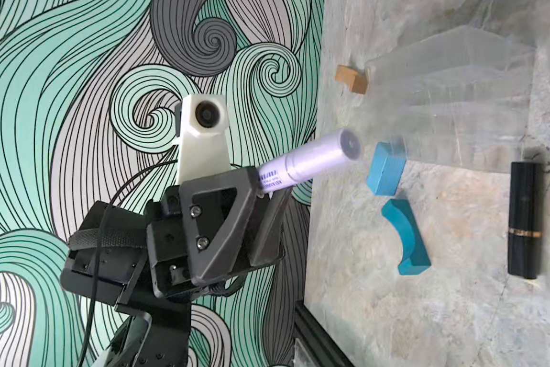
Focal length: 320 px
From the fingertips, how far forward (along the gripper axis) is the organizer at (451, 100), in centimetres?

Estimated 24.1 cm.

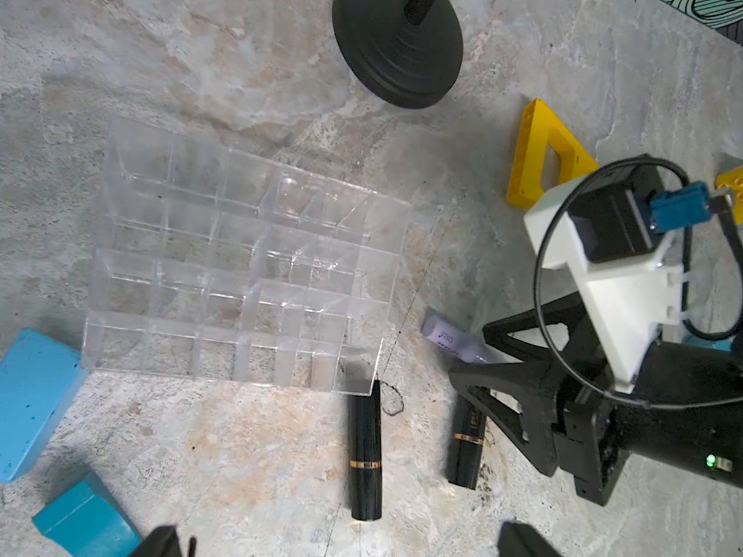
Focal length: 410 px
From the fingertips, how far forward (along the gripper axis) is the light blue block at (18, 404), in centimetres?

Estimated 7.9 cm.

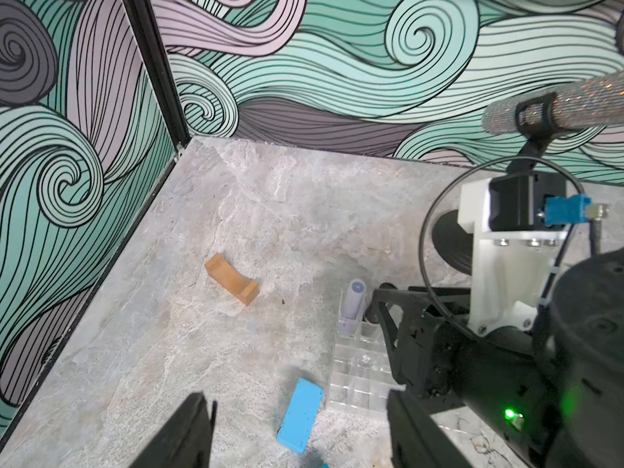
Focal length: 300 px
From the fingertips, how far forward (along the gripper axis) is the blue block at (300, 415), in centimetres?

Estimated 12.3 cm.

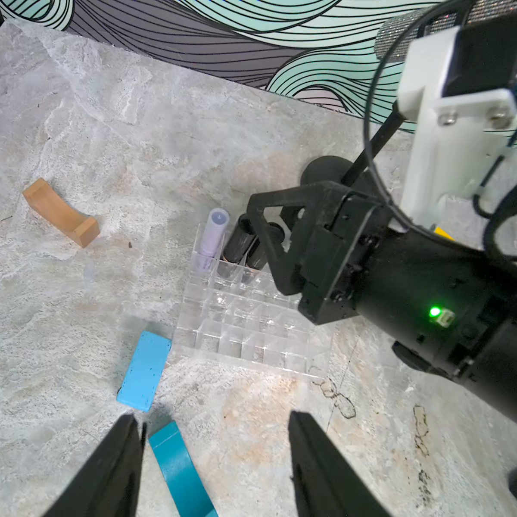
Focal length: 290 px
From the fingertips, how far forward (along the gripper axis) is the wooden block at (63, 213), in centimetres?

Estimated 23.3 cm.

